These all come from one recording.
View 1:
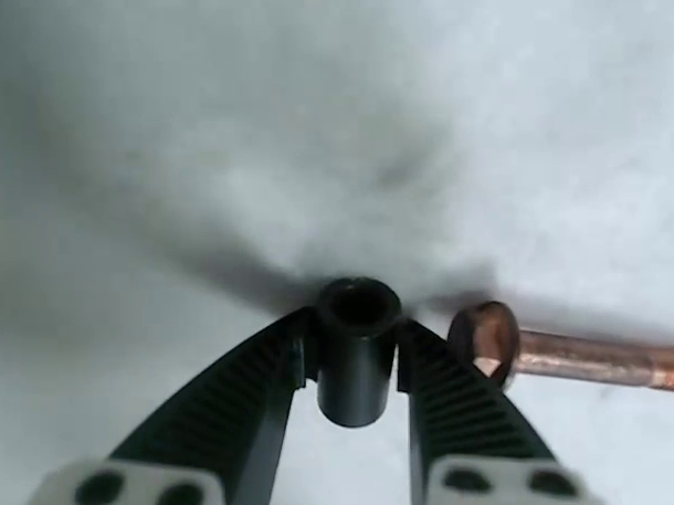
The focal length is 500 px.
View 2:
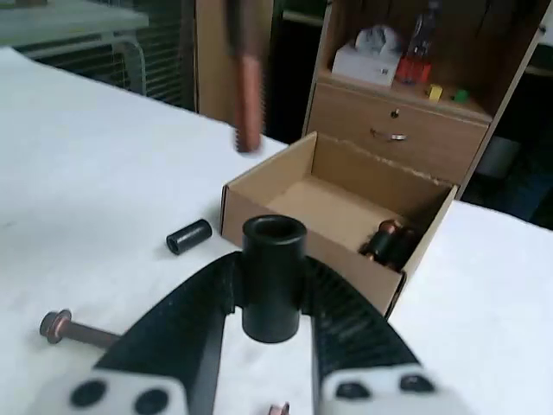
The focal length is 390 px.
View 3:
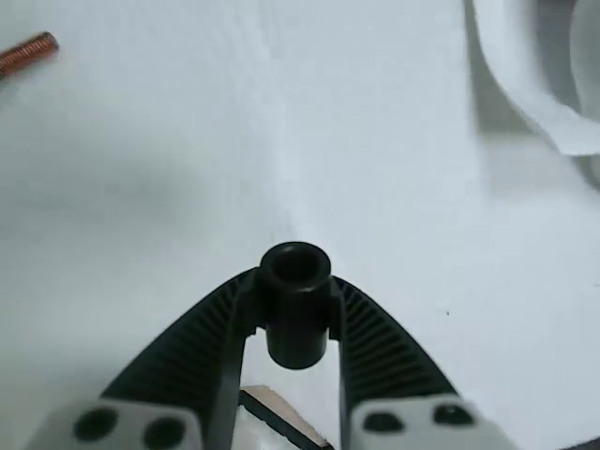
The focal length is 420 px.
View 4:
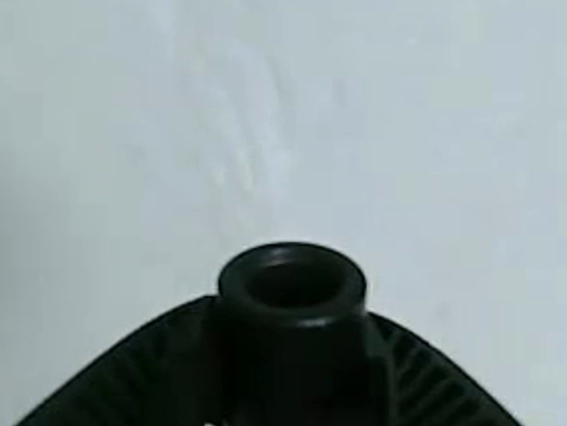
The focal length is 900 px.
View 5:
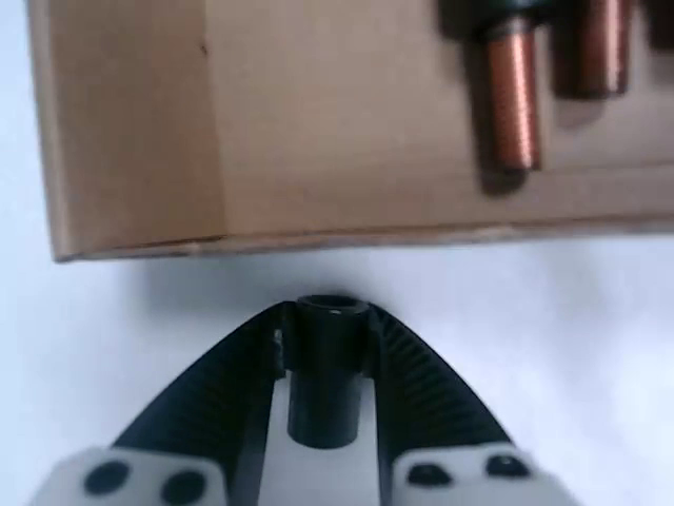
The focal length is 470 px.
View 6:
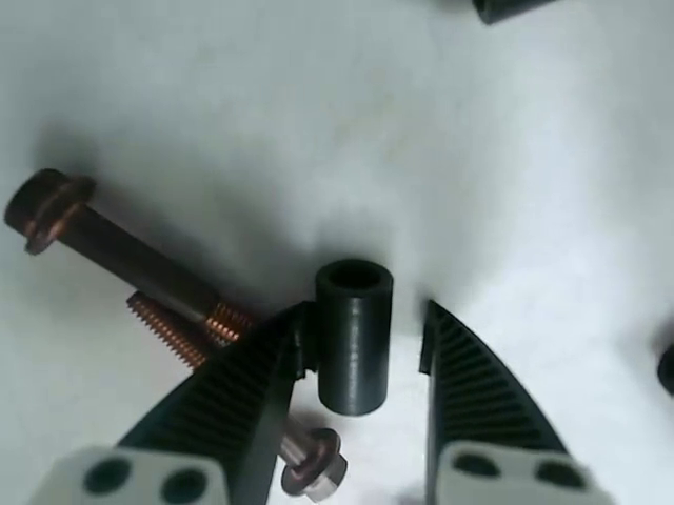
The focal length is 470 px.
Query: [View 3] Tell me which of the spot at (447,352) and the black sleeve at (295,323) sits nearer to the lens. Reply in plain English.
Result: That would be the black sleeve at (295,323).
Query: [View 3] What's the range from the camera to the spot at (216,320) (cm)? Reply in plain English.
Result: Roughly 10.8 cm from the viewpoint.
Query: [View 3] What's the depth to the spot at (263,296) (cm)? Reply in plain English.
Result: Maybe 12.4 cm.
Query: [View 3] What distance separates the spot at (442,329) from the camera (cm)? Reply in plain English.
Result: 23.1 cm from the camera.
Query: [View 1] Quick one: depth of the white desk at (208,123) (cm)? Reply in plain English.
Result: That's 9.8 cm.
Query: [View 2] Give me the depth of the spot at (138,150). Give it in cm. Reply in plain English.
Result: About 43.2 cm from the camera.
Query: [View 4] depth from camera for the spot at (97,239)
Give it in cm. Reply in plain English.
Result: It's 23.6 cm away.
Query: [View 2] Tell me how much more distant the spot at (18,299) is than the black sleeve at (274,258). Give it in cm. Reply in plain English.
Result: 12.9 cm, approximately.
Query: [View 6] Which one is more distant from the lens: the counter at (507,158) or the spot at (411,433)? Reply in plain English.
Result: I think the spot at (411,433).
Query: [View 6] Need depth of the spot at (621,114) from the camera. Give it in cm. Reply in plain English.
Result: About 8.6 cm.
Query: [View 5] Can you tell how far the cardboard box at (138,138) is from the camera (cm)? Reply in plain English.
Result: It's 12.0 cm away.
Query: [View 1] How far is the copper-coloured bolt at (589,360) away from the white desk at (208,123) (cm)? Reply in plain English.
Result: Roughly 10.2 cm.
